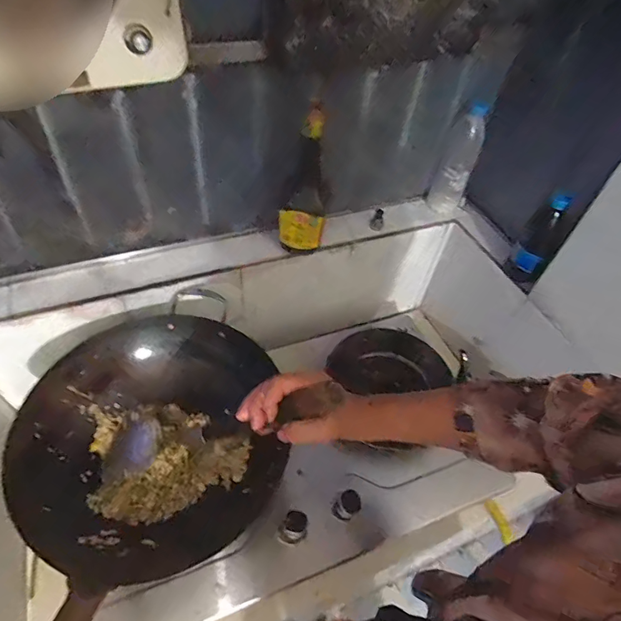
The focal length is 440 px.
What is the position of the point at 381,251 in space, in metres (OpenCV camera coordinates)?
(0.145, -0.120, 0.894)

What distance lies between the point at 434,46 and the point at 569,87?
13.14 inches

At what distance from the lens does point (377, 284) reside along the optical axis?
38.30 inches

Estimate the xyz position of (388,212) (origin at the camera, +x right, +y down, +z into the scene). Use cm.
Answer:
(16.6, -20.8, 93.5)

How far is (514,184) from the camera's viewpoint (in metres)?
1.162

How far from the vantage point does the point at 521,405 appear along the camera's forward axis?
432 millimetres

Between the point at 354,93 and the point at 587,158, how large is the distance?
0.689 m

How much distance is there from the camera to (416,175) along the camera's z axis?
0.868 metres

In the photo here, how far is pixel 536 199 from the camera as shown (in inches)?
47.26

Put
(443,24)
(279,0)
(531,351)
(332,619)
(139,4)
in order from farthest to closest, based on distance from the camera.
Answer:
(332,619), (531,351), (443,24), (279,0), (139,4)

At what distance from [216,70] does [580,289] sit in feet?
2.105

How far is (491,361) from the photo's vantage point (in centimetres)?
90.9

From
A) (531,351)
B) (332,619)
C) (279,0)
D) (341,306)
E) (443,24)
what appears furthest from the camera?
(332,619)

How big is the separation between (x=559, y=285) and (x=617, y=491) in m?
0.536

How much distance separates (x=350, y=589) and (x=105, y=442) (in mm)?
882

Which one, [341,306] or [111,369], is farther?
[341,306]

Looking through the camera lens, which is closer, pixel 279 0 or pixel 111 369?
pixel 279 0

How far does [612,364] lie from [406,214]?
47.0 cm

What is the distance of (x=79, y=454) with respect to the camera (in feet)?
2.125

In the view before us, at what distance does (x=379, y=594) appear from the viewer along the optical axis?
3.958ft

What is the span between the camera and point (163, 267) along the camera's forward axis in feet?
2.595

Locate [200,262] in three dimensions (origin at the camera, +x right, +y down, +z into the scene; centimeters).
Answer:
(-20.2, -8.8, 81.0)

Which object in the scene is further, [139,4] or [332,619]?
[332,619]
